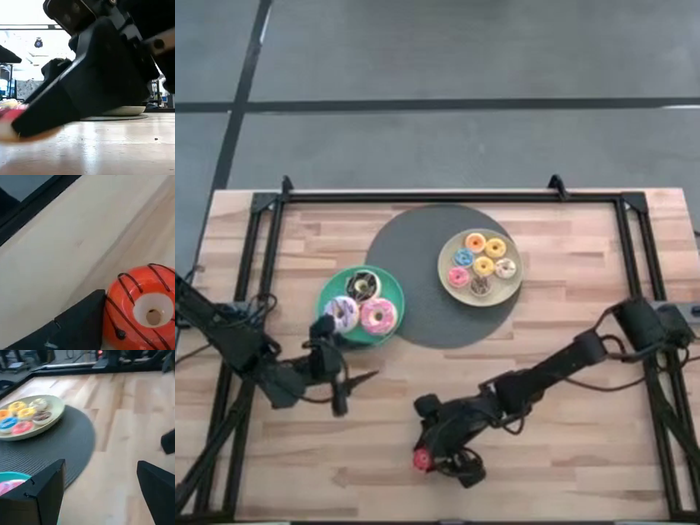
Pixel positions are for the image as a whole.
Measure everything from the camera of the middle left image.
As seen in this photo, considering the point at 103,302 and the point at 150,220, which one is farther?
the point at 150,220

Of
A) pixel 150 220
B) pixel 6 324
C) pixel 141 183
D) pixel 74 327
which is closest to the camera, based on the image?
pixel 74 327

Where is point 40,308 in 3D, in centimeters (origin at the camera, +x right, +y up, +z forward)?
(-2.5, -2.5, 13.6)

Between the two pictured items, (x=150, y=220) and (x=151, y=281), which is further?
(x=150, y=220)

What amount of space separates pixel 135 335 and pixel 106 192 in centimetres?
12.5

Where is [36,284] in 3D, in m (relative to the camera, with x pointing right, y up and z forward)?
(-0.029, -0.013, 0.146)

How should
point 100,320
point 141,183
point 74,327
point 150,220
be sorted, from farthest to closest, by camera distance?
point 141,183 > point 150,220 > point 100,320 > point 74,327

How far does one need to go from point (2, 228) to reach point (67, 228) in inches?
1.81

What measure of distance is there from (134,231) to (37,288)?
69mm

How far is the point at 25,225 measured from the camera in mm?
175

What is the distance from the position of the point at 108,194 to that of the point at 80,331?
5.15 inches

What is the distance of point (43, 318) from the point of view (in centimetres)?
13.3

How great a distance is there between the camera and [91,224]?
16.4cm

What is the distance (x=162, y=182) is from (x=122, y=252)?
0.240 feet

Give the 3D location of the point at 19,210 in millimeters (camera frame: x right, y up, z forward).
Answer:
(-48, 38, 185)

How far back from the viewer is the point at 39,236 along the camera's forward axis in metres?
0.167

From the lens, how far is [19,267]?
155 millimetres

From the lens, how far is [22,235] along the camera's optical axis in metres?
0.170

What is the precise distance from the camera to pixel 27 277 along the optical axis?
0.492ft

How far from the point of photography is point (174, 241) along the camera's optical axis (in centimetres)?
14.3

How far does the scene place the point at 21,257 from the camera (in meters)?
0.159

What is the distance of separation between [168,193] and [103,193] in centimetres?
4.9

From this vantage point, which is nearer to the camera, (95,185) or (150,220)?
(150,220)
